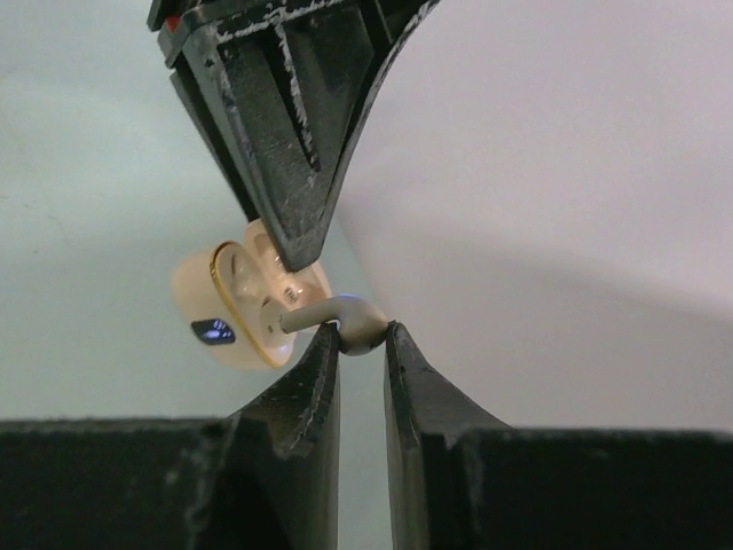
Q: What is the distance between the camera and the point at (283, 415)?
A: Close to 7.9 centimeters.
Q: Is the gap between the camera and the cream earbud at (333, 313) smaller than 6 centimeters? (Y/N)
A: N
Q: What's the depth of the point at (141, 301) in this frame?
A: It's about 42.3 centimeters away.
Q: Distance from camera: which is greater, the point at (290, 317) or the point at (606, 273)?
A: Farther: the point at (606, 273)
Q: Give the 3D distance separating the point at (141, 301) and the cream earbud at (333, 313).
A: Estimated: 34.0 centimeters.
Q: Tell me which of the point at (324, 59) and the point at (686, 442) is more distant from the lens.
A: The point at (324, 59) is further away.
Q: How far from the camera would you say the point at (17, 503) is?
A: 3.1 centimeters, roughly.
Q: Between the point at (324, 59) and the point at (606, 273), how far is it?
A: Best guess: 49.7 centimeters.
